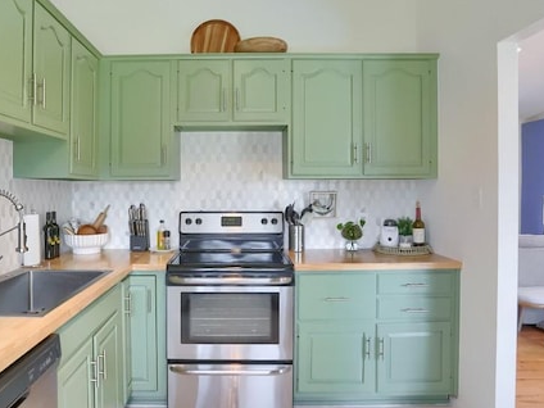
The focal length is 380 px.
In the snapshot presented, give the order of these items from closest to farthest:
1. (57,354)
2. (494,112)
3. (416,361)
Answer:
(57,354)
(494,112)
(416,361)

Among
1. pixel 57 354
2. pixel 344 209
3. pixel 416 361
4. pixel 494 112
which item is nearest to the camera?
pixel 57 354

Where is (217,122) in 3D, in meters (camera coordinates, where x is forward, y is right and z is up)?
(2.54, -0.37, 0.55)

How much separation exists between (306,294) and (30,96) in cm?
180

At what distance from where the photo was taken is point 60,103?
75.9 inches

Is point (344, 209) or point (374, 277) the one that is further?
point (344, 209)

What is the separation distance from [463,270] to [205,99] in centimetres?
196

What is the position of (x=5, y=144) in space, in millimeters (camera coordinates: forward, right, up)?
(2036, -1486, 333)

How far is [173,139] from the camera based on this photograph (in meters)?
2.58

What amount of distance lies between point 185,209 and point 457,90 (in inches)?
79.3

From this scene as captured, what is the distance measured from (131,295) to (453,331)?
2.00 m

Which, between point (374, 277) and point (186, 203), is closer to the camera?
point (374, 277)

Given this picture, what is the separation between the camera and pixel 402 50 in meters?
2.91

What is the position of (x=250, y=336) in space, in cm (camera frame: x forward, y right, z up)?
(231, -13, -79)

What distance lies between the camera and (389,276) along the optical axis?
242 cm

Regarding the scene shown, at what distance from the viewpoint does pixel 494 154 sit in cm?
208

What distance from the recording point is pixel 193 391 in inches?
90.2

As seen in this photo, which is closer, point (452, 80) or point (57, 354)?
point (57, 354)

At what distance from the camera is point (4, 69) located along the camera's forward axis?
1407mm

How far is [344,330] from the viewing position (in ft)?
7.92

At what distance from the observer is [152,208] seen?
2870 mm

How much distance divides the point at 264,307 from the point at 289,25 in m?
2.05

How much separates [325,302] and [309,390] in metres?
0.55
